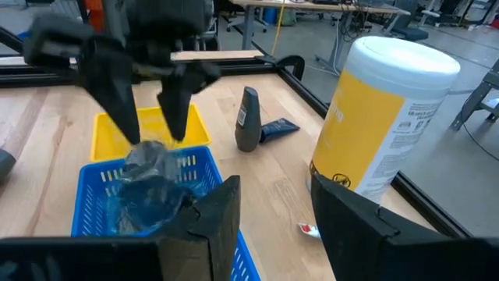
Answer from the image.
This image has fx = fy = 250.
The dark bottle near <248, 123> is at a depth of 39.4 centimetres.
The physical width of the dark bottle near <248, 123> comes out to 3.6 centimetres.
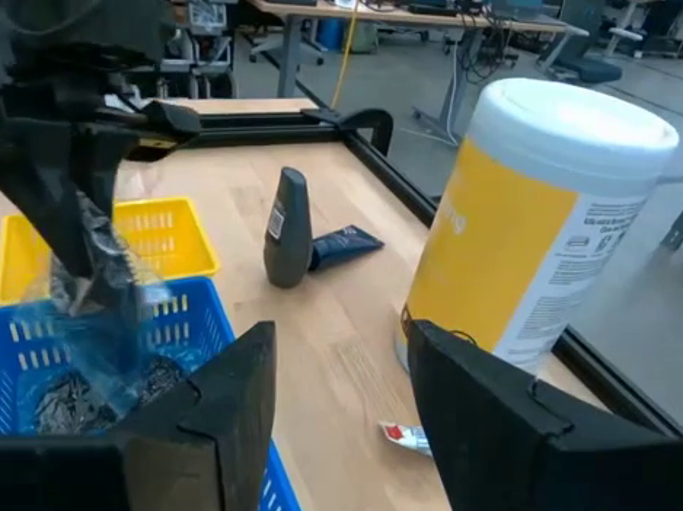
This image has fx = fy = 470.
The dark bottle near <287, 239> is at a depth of 39.8 centimetres.
